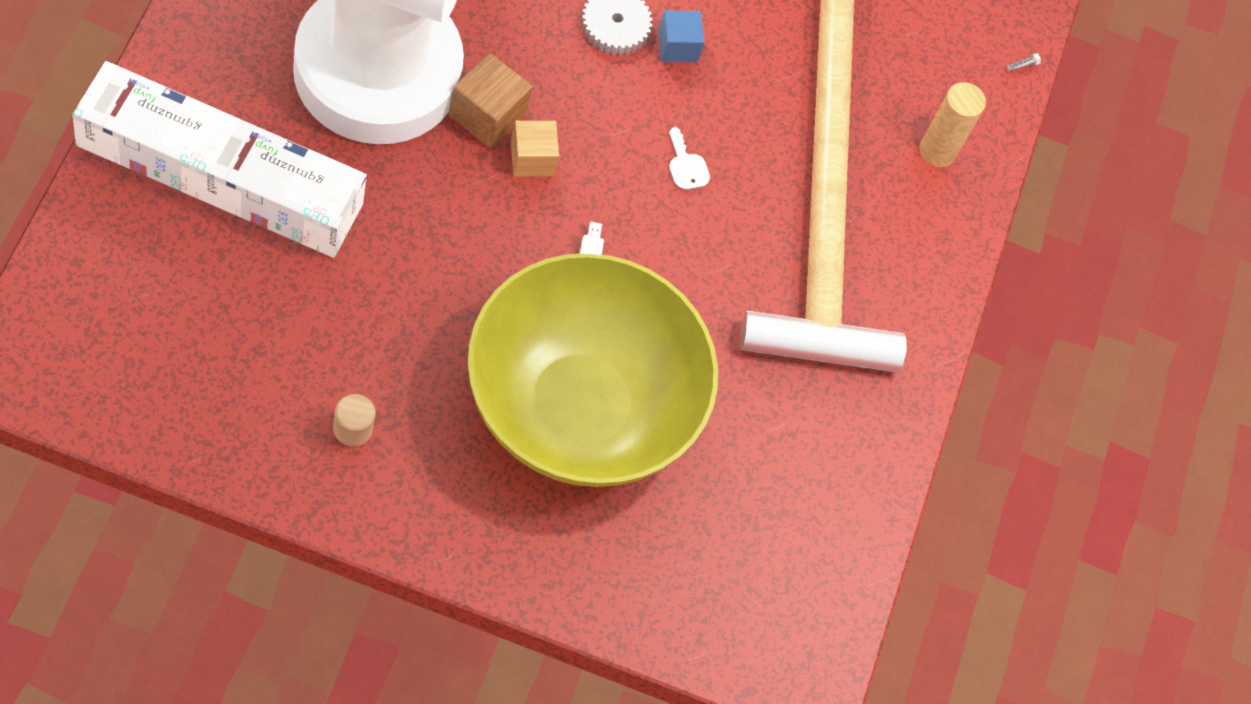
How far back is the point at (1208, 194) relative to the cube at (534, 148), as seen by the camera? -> 3.6 feet
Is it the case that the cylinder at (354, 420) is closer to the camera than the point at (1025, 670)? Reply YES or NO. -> YES
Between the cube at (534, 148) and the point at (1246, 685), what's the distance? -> 3.9 feet
